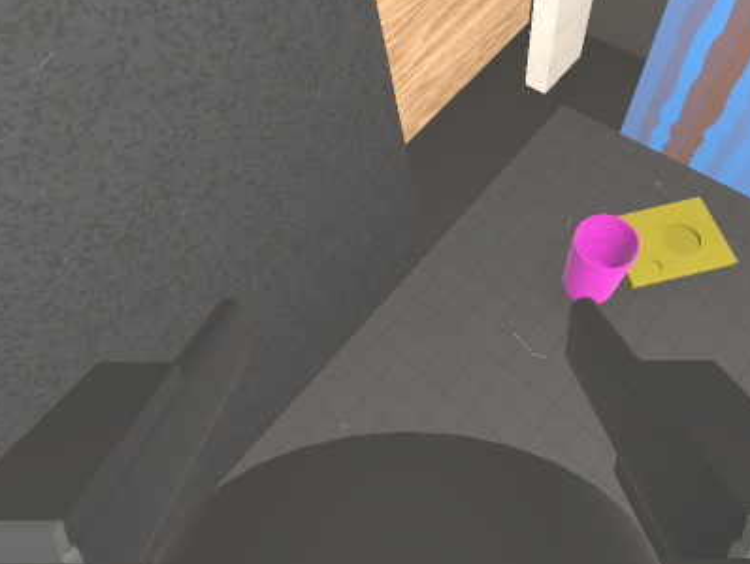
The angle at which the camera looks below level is 64°.
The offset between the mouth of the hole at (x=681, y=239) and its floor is 0.5 cm.
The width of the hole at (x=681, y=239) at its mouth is 3.3 cm.
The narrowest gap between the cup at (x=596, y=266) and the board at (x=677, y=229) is 1.0 cm.
